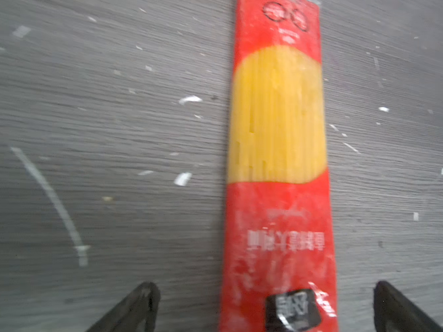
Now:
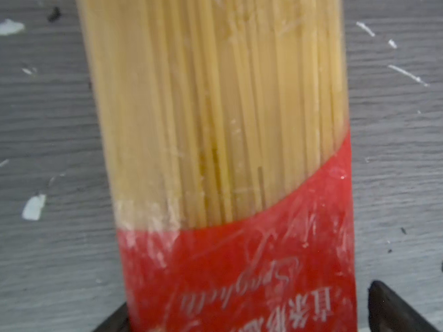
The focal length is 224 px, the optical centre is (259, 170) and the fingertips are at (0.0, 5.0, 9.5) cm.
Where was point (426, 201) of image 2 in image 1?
[367, 206]
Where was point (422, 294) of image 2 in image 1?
[373, 260]
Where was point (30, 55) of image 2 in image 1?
[200, 110]
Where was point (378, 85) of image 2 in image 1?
[340, 150]
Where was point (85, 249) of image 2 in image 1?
[204, 206]
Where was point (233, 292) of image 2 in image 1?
[287, 213]
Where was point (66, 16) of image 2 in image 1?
[218, 99]
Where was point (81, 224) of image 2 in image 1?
[205, 191]
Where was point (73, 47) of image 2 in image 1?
[218, 111]
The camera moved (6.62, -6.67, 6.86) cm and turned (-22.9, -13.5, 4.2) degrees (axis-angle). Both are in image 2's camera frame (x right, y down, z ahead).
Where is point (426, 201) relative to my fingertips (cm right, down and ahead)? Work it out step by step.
In image 1: (367, 206)
Lens distortion: small
With the camera's turn undone = (367, 206) rotated by (22.9, 13.5, -4.2) degrees = (446, 101)
Disparity in y = 101 - 201 = -100 px
Pixels from centre = 101 - 170 = -69 px
Depth = (focal length * move down - pixels from centre * move ahead) / disparity = (224 * (-6.67) - (-69) * 6.86) / (-100) = (-1494.08 - (-473.34)) / (-100) = -1020.74 / (-100) = 10.2 cm
Right of the camera = (x - centre x) * depth / focal length = (426 - 259) * 10.2 / 224 = 7.6 cm
Down from the camera = (y - centre y) * depth / focal length = (201 - 170) * 10.2 / 224 = 1.4 cm
Offset = (right, down, depth) - fingertips = (7.6, 1.4, 10.2) - (0.0, 5.0, 9.5) = (7.6, -3.6, 0.7) cm
Between the fingers? no
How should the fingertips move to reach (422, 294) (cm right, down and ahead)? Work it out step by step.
In image 1: (373, 260)
Lens distortion: small
With the camera's turn undone = (373, 260) rotated by (22.9, 13.5, -4.2) degrees = (442, 161)
Disparity in y = 161 - 294 = -133 px
Pixels from centre = 161 - 170 = -9 px
Depth = (focal length * move down - pixels from centre * move ahead) / disparity = (224 * (-6.67) - (-9) * 6.86) / (-133) = (-1494.08 - (-61.74)) / (-133) = -1432.34 / (-133) = 10.8 cm
Right of the camera ~ 7.9 cm
Down from the camera ~ 5.6 cm
Offset = (right, down, depth) - fingertips = (7.9, 5.6, 10.8) - (0.0, 5.0, 9.5) = (7.9, 0.6, 1.3) cm
Between the fingers? no
